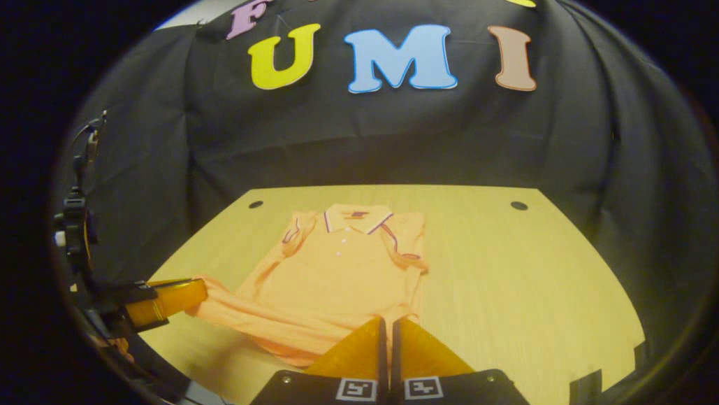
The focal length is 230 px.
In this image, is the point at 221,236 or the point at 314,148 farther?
the point at 314,148

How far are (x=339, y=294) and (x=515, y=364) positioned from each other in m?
0.308

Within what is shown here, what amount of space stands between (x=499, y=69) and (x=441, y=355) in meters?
0.790

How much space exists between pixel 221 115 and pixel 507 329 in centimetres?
120.4

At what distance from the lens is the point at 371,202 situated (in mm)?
643

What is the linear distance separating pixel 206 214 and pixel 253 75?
731 mm

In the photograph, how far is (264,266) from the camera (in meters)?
0.413

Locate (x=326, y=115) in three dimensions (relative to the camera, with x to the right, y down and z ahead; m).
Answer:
(-0.119, -0.339, 0.706)

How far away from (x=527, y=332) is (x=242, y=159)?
42.99 inches

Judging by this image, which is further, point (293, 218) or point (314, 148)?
point (314, 148)

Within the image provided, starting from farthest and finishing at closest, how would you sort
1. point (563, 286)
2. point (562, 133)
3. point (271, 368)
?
point (562, 133) > point (563, 286) > point (271, 368)

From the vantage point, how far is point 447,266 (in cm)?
37.1

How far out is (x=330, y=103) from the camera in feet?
2.246

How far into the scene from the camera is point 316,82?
656mm

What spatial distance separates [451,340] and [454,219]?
343mm

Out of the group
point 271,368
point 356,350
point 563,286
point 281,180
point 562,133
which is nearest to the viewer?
point 356,350

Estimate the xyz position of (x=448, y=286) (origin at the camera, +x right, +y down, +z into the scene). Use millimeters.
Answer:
(148, 158, 326)

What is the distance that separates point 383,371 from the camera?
7.1 cm

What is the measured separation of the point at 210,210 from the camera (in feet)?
2.973

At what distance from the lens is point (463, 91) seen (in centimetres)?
55.6

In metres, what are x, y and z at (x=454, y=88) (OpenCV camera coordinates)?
(0.275, -0.411, 0.560)

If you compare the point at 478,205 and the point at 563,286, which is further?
the point at 478,205

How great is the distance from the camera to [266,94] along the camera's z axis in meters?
0.708
